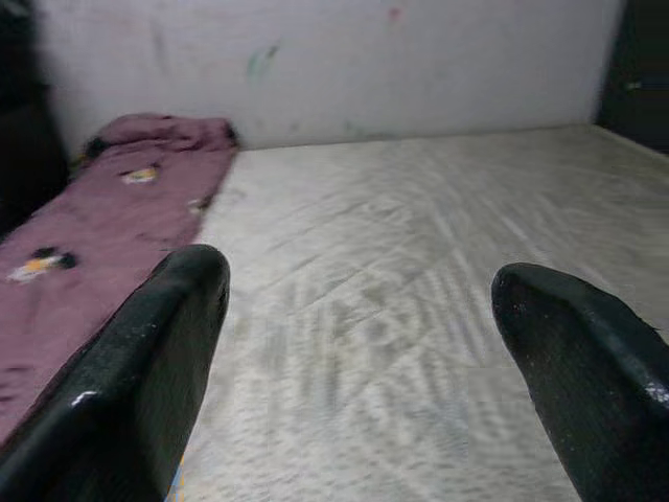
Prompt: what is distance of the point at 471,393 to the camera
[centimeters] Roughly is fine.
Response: 55

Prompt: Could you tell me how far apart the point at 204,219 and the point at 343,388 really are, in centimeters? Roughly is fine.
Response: 63

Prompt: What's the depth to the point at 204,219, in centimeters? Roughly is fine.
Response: 104

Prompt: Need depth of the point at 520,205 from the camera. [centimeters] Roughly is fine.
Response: 101

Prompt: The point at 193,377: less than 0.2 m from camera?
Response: Yes.

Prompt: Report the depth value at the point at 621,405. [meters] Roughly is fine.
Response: 0.06

